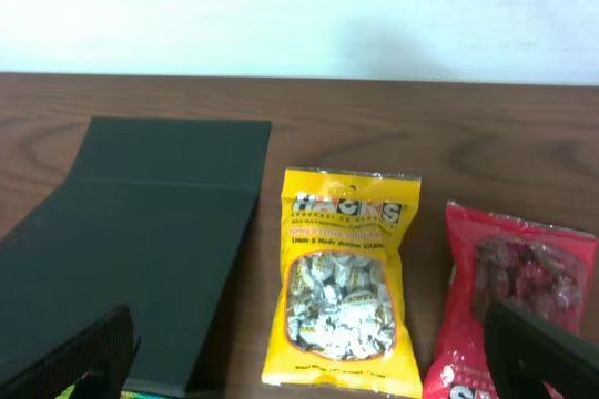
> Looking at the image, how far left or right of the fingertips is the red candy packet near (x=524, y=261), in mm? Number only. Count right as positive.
+160
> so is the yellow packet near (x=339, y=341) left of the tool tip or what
No.
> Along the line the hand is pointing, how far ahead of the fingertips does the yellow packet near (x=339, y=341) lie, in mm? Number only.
116
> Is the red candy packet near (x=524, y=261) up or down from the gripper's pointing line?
down
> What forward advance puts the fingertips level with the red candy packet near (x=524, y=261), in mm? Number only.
147
